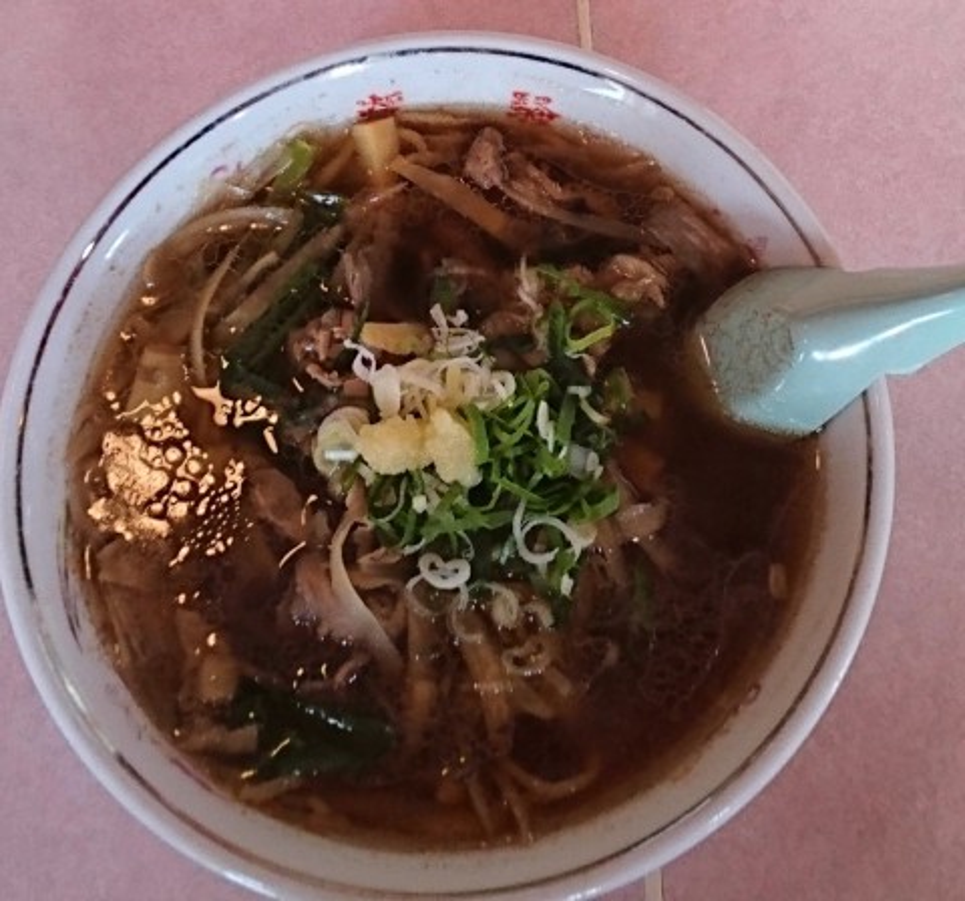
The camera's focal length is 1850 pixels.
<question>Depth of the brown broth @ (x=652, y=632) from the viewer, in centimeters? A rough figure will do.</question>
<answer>40</answer>
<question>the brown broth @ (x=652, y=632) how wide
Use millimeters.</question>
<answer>160</answer>
